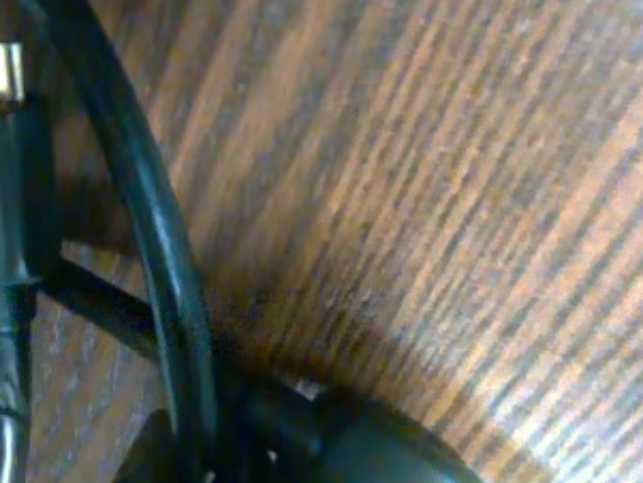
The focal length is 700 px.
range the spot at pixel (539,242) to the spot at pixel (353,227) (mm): 19
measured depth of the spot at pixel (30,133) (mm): 71
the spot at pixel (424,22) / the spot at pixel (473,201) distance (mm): 19
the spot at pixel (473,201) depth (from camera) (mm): 74
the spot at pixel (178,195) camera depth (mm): 81
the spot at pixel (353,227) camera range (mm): 78
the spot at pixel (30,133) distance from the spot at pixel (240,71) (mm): 24
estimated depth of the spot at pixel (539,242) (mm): 74
